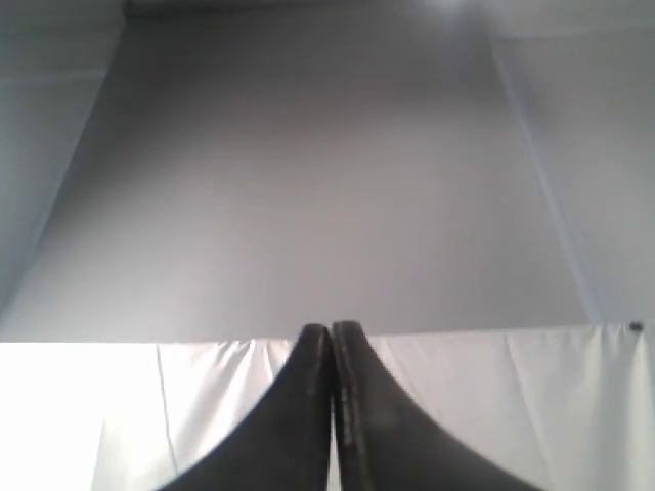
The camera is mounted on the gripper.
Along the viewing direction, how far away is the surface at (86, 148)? About 119 cm
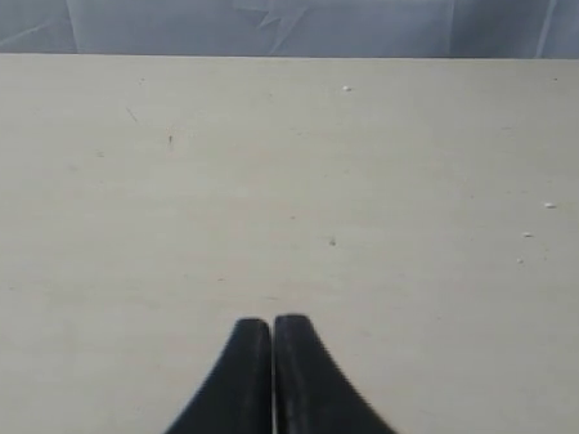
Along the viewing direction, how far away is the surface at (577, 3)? About 70 cm
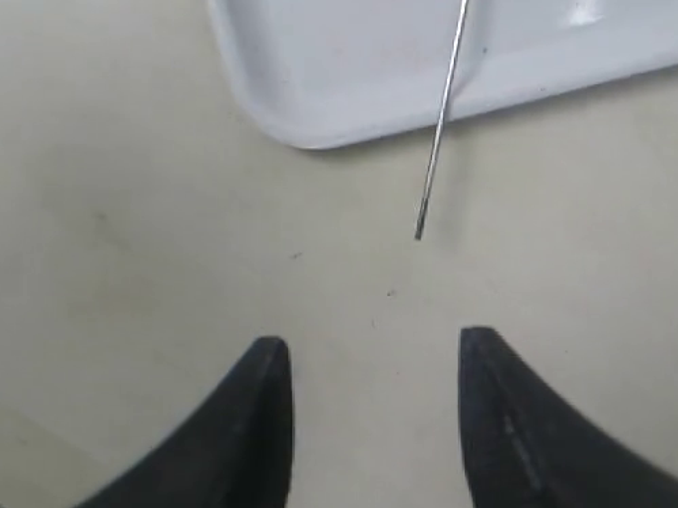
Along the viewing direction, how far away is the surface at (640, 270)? About 24 cm
